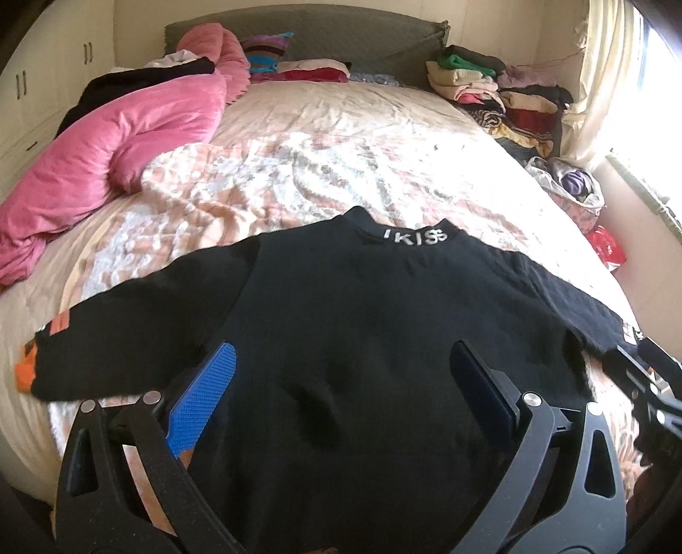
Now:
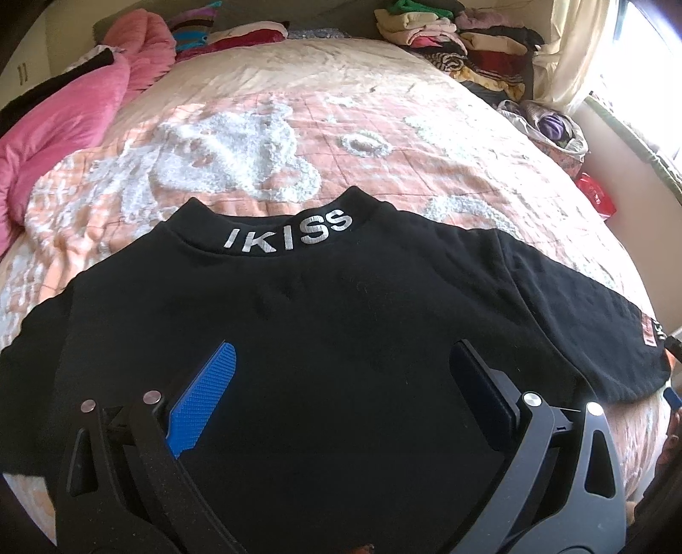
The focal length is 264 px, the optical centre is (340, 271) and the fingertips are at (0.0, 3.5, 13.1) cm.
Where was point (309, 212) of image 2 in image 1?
[429, 227]
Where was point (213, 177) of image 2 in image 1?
[352, 196]
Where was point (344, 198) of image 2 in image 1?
[442, 223]
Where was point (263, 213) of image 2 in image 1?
[394, 225]
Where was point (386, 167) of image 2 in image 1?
[456, 210]
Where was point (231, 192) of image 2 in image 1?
[369, 208]
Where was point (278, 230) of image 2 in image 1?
[412, 234]
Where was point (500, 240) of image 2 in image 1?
[521, 257]
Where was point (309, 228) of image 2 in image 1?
[429, 236]
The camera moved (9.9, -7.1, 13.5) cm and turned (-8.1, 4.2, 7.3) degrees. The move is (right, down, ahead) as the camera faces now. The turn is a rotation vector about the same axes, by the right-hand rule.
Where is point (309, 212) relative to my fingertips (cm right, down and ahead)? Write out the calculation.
Same point in image 1: (429, 227)
Lens distortion: too large to triangulate
Depth by eye ≈ 18.1 cm
Right of the camera ≈ -2.2 cm
Down from the camera ≈ -4.2 cm
From the fingertips = (right, down, depth) - fingertips = (-2.2, -4.2, 18.1) - (0.0, 3.5, 13.1) = (-2.2, -7.7, 5.0) cm
Between the fingers? no
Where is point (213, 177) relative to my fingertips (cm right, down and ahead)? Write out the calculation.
Same point in image 1: (352, 196)
Lens distortion: too large to triangulate
Depth by eye ≈ 22.8 cm
Right of the camera ≈ -12.6 cm
Down from the camera ≈ -9.3 cm
From the fingertips = (right, down, depth) - fingertips = (-12.6, -9.3, 22.8) - (0.0, 3.5, 13.1) = (-12.6, -12.8, 9.7) cm
Between the fingers? no
